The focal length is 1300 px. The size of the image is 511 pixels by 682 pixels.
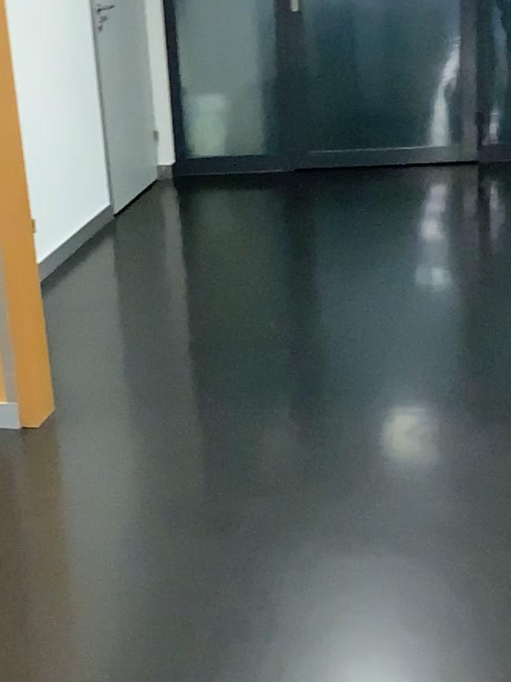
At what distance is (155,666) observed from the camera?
256 centimetres

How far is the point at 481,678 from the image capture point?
2464 millimetres

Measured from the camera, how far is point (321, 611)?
2733mm

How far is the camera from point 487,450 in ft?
11.5

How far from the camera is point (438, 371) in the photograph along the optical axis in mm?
4074

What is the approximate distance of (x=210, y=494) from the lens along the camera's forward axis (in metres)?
3.32
